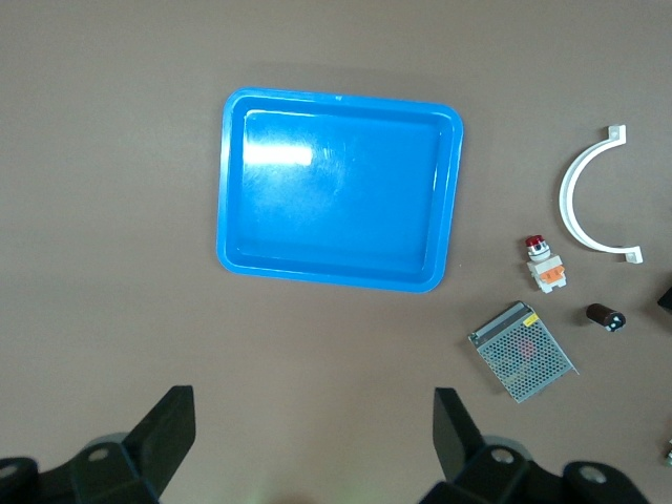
How far does the camera sit from point (651, 55)?
[A] 33cm [B] 55cm
=> [B]
Camera-to-point (623, 339) range?
[A] 62cm [B] 90cm [C] 130cm [D] 43cm
=> [A]
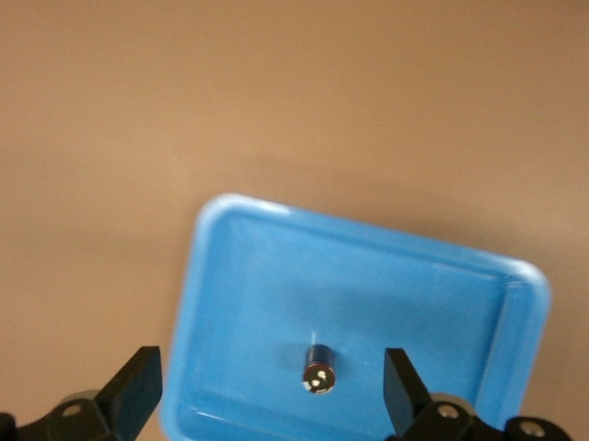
How far does the camera sit from point (577, 288)?
[A] 36cm [B] 65cm
=> [A]
Camera-to-point (78, 46) range?
[A] 83cm [B] 38cm [C] 180cm [D] 18cm
=> [B]
